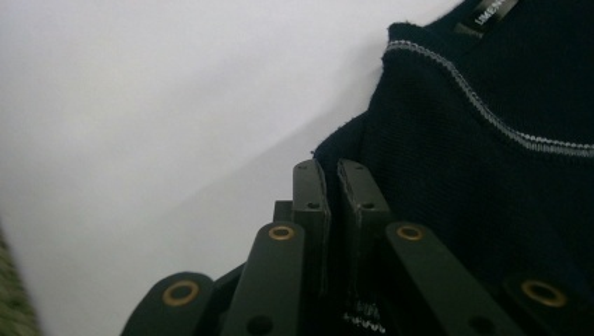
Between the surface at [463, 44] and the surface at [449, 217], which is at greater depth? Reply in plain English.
The surface at [463, 44] is the farther one.
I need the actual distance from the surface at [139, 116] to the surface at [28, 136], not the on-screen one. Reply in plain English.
Somewhere around 5.4 centimeters.
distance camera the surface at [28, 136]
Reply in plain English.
Approximately 15.1 centimeters.
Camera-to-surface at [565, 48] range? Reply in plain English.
It's roughly 16.9 centimeters from the lens.
